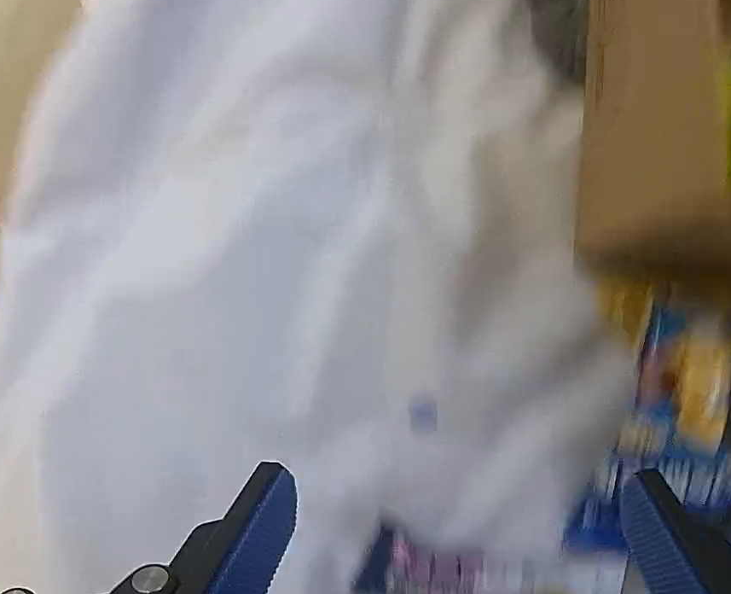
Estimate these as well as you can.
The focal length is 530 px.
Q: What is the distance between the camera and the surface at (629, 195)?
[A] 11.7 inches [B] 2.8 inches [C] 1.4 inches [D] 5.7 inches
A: D
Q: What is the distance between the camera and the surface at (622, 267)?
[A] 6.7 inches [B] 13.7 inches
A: A
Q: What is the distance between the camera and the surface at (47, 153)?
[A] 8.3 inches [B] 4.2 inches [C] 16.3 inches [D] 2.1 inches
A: A
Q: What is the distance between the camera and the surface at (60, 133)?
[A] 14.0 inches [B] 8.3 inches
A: B
